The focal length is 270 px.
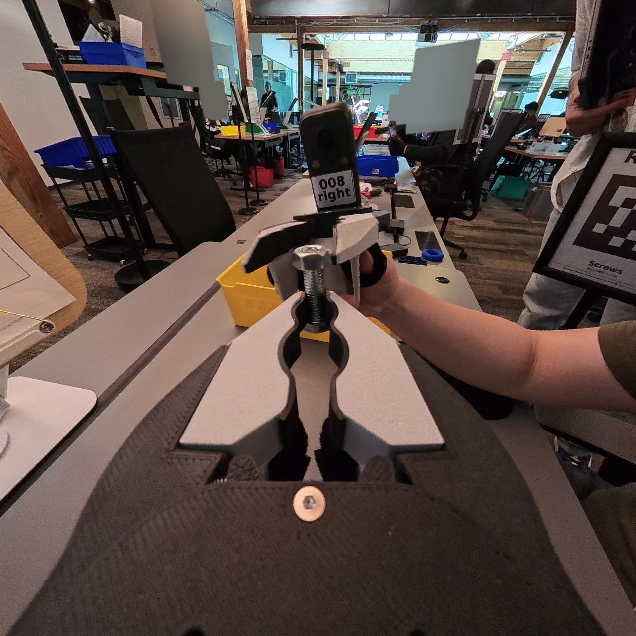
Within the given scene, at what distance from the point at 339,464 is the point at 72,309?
35.8cm

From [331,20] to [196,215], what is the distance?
637.3 centimetres

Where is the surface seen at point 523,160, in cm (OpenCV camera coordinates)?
(306.0, -235.0, 397.3)

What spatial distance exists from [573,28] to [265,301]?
7717 mm

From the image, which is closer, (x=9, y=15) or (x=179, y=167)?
(x=179, y=167)

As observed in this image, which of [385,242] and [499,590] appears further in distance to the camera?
[385,242]

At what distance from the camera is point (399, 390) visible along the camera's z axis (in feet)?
0.255

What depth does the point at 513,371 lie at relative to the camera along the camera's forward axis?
327 millimetres

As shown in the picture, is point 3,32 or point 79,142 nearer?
point 79,142

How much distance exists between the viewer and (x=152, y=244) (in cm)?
240.8

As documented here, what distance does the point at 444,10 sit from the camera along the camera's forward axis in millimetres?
4278

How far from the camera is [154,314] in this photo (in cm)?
52.5

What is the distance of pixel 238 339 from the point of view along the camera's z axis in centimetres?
9.9

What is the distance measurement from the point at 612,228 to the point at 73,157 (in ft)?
8.571

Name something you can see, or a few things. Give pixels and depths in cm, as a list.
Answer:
- nut [315,326]: 13.5 cm
- silver bolt [312,275]: 12.5 cm
- grey table [137,344]: 45.6 cm
- yellow bin [247,296]: 44.3 cm

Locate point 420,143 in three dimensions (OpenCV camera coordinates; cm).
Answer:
(72.1, -122.8, 188.3)

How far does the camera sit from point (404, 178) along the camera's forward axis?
1.818 meters

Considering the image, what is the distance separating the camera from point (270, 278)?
260 mm
